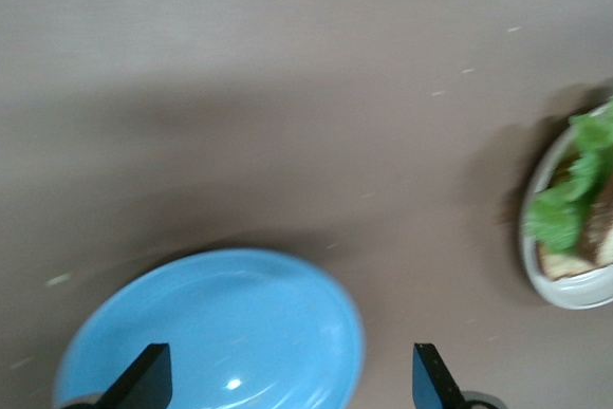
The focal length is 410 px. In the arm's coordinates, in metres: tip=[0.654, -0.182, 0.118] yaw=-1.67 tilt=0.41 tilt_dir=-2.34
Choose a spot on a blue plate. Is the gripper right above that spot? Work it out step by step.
Blue plate: pixel (263, 332)
Going straight down, the gripper lands at: (242, 228)
Offset right in the image: about 0.008 m
Offset up in the image: about -0.081 m
Image right, in the arm's axes = (cos(yaw), sin(yaw)) = (cos(-1.67), sin(-1.67)) = (-0.099, -0.995)
Image up, in the arm's axes = (-sin(yaw), cos(yaw)) = (0.995, -0.099)
Move = offset right * image right + offset up * image up = 0.008 * (-0.099, -0.995) + (-0.081) * (0.995, -0.099) = (-0.081, 0.000) m
New position = tip + move = (0.654, -0.182) + (-0.081, 0.000) = (0.573, -0.182) m
Distance to move = sqrt((-0.081)^2 + 0.000^2) = 0.081 m
Lined up (within 0.02 m)? 0.081 >= 0.02, so no
